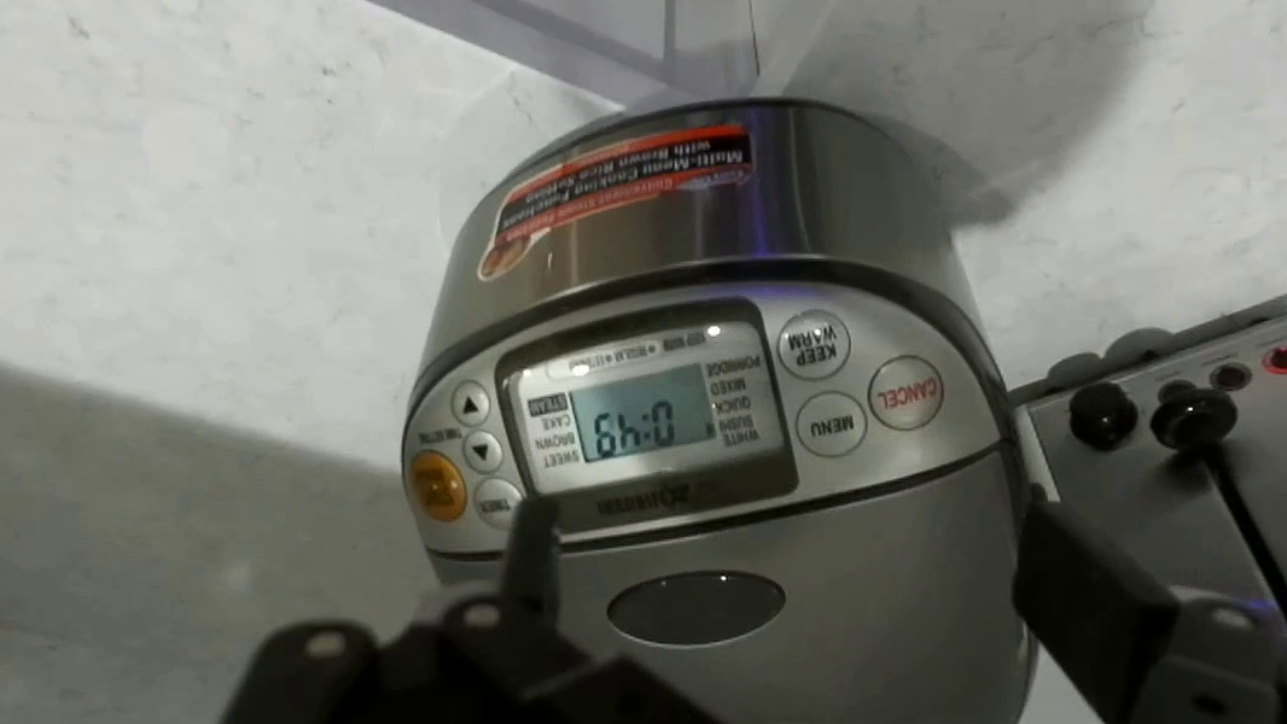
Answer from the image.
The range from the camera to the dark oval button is 11 in.
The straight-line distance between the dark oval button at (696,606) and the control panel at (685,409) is 3 in.
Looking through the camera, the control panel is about 11 in away.
